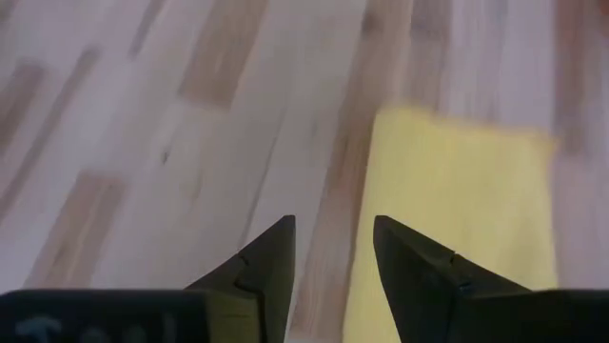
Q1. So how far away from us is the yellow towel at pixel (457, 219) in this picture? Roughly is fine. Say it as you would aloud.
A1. Twenty-three centimetres.

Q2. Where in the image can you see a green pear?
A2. No green pear in this image.

